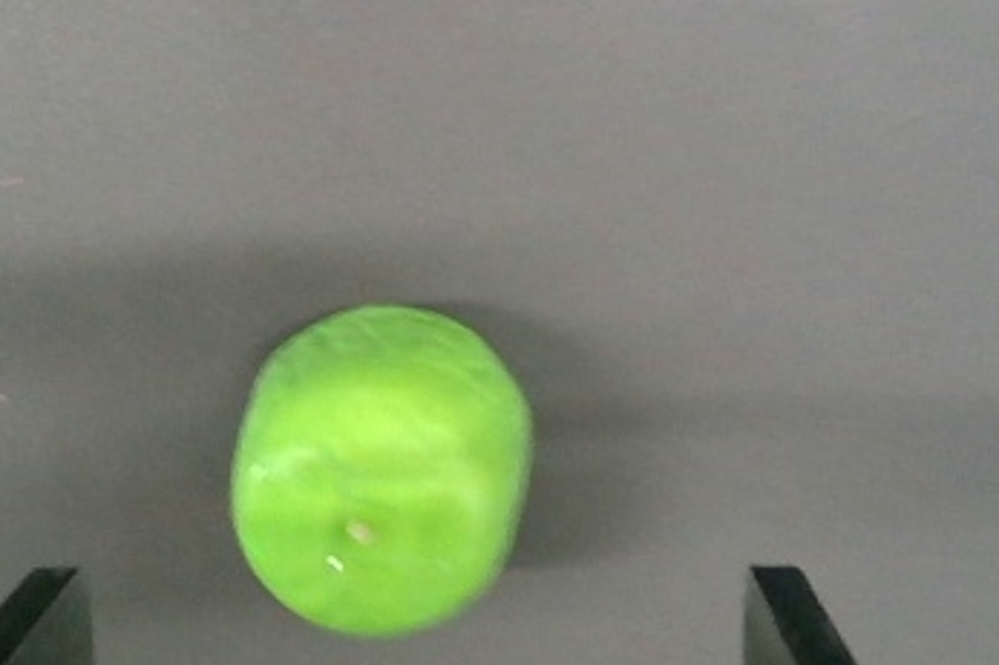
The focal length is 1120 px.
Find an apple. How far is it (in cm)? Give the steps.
Pixel: (384, 470)
Endpoints: (348, 635), (414, 308)
Apparent size = sqrt((414 - 348)^2 + (635 - 308)^2) = 334 px
Actual size ≈ 7.4 cm
Depth = focal length * actual size / apparent size = 1120 * 7.4 / 334 = 24.8 cm
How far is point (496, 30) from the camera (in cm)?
29.0
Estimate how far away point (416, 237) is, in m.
0.300
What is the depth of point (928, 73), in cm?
28.8
